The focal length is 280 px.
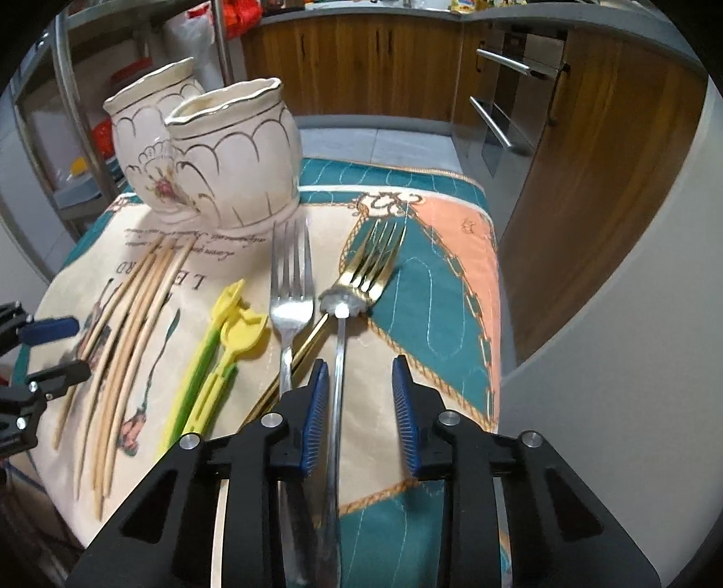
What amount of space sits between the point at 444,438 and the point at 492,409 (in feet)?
0.208

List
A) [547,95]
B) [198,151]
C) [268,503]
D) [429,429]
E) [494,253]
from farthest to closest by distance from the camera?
[547,95] → [494,253] → [198,151] → [429,429] → [268,503]

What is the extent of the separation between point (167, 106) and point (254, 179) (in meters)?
0.100

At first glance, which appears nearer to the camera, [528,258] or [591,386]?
[591,386]

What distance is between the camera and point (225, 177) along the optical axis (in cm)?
13.6

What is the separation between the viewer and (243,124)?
0.399ft

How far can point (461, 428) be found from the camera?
7.2 centimetres

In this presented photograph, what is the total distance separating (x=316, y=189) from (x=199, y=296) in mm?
125

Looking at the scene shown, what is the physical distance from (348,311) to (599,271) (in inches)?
14.85

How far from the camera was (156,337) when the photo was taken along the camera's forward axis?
0.454 ft

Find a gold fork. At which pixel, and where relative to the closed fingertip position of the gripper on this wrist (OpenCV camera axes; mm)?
[370, 267], offset (4, -55, 34)

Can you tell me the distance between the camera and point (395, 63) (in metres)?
1.071

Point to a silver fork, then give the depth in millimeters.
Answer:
[289, 298], 145 millimeters

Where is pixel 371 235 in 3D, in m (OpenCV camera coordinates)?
(0.006, -0.042, 0.182)

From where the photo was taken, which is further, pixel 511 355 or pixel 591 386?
pixel 511 355

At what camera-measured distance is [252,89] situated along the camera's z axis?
5.73 inches

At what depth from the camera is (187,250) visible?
17.7 cm

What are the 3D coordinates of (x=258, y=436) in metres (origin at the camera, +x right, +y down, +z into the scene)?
(-0.030, 0.039, 0.069)

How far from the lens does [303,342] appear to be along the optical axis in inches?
5.32
